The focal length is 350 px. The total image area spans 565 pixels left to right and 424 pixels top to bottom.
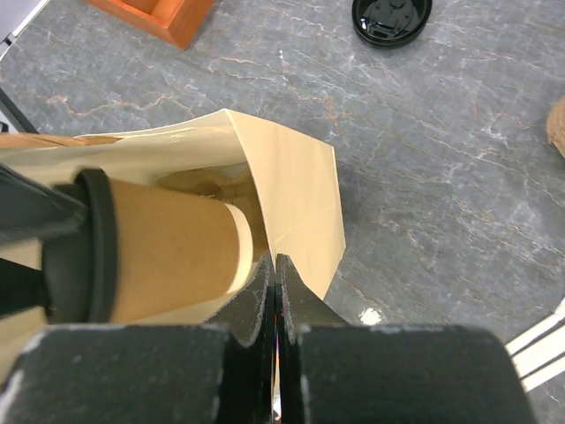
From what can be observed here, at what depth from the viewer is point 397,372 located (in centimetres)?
3.1

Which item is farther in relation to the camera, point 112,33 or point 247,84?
point 112,33

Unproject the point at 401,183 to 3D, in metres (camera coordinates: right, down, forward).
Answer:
(0.140, -0.034, 0.401)

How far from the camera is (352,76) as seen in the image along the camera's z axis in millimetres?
429

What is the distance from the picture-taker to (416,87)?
16.22 inches

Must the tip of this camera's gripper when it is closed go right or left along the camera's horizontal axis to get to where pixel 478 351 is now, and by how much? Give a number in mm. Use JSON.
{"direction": "right", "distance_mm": 21}

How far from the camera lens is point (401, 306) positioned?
38.4 cm

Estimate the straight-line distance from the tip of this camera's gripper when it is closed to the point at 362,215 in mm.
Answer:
275

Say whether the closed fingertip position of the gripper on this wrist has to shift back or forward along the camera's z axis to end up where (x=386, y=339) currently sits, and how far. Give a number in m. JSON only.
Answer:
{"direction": "back", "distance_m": 0.116}

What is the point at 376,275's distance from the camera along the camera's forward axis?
39.4 cm

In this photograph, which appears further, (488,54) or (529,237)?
(488,54)

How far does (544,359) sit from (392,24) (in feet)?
1.325

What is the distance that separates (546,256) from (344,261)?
21.2 cm

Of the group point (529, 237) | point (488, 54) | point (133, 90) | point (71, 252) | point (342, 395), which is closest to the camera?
point (342, 395)

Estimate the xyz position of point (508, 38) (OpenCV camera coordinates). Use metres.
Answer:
(0.266, -0.203, 0.398)

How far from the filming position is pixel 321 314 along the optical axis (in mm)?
83

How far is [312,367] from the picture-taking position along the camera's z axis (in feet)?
0.109

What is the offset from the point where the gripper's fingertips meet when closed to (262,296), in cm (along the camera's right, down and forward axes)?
(-0.3, 0.2, -5.3)

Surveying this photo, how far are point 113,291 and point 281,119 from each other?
1.100 ft

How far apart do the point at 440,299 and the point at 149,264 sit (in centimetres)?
32.6

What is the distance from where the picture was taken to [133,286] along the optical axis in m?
0.160

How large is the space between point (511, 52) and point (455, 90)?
0.245 feet

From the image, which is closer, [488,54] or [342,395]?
[342,395]

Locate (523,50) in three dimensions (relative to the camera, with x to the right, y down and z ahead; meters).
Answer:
(0.279, -0.186, 0.393)

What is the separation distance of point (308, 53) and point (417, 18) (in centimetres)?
13.4

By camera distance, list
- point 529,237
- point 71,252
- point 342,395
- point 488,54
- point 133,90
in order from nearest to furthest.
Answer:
point 342,395
point 71,252
point 529,237
point 488,54
point 133,90

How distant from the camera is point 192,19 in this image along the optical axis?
0.467m
